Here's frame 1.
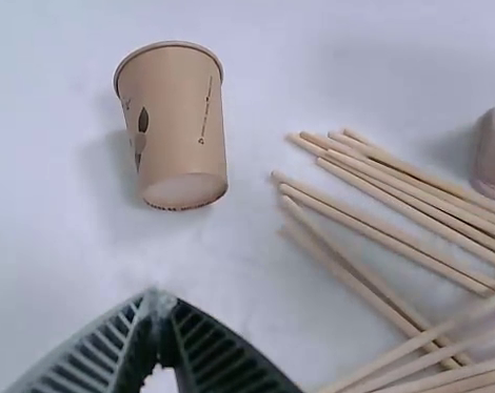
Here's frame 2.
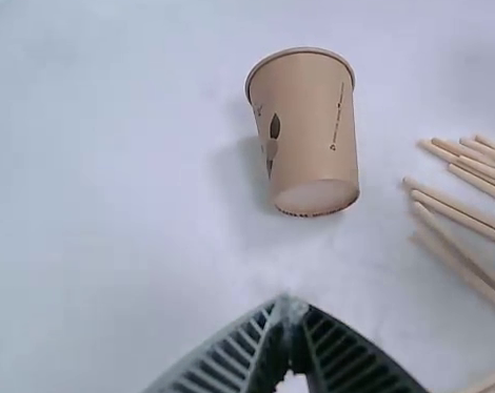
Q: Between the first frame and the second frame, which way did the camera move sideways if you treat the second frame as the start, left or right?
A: right
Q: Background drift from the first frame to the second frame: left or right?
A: right
